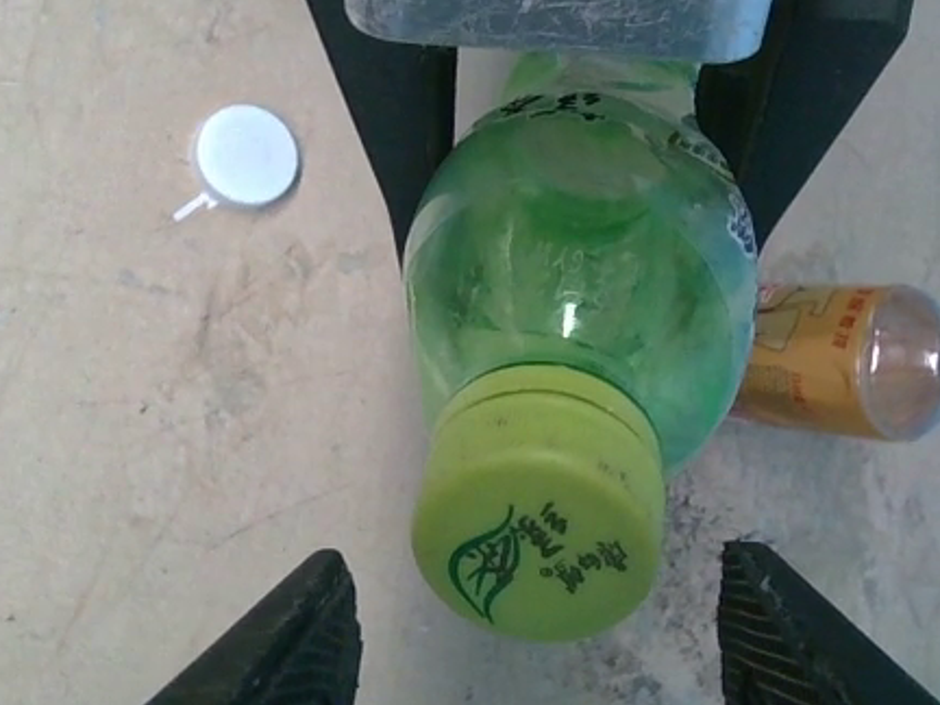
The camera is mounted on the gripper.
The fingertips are 26.3 centimetres off the floor.
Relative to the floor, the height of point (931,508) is 0.0 centimetres.
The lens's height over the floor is 34.3 centimetres.
